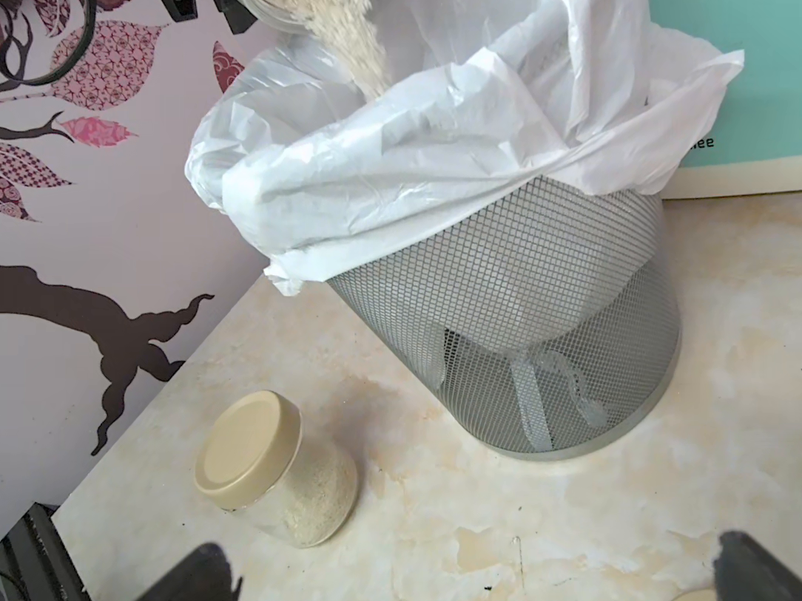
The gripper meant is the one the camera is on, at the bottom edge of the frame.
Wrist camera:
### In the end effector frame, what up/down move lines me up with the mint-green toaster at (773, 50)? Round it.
7 cm up relative to the gripper axis.

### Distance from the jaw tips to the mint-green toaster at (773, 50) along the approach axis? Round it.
34 cm more.

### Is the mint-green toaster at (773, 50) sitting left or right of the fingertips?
From what I can see, right.

